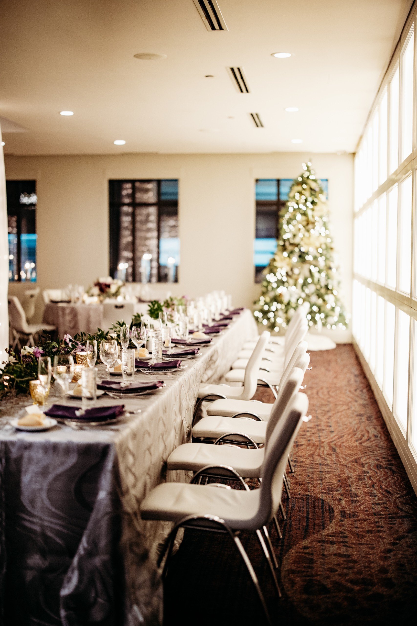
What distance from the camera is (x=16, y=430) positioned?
88.7 inches

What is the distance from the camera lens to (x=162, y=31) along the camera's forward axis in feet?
16.4

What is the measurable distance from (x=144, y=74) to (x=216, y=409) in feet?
13.2

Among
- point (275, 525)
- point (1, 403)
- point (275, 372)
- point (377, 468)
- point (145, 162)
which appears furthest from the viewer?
point (145, 162)

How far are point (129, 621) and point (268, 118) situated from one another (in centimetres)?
743

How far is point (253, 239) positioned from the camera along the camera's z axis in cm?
1142

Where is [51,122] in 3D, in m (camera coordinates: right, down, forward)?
(-2.32, -2.81, 8.71)

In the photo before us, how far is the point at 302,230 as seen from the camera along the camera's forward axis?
402 inches

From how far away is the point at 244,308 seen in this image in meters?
7.76

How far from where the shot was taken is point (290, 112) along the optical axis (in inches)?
313

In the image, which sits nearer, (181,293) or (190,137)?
(190,137)

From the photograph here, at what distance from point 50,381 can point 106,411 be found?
0.53m

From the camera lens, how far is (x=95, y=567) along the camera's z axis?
6.72 feet

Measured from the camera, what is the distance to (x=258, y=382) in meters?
4.86

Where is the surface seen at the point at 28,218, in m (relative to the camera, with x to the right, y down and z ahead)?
(-3.70, -1.93, 12.13)

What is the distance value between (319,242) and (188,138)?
2.85m

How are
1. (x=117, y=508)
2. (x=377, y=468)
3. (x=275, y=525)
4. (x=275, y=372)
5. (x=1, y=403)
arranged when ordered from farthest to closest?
(x=275, y=372)
(x=377, y=468)
(x=275, y=525)
(x=1, y=403)
(x=117, y=508)

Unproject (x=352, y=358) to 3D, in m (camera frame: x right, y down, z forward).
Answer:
(2.29, 0.73, 9.40)

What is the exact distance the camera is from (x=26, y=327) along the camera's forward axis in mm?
8766

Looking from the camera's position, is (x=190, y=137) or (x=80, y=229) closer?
(x=190, y=137)

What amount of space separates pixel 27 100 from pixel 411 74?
4.82 m

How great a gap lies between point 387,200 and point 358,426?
2156mm

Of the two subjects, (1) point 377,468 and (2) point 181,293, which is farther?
(2) point 181,293
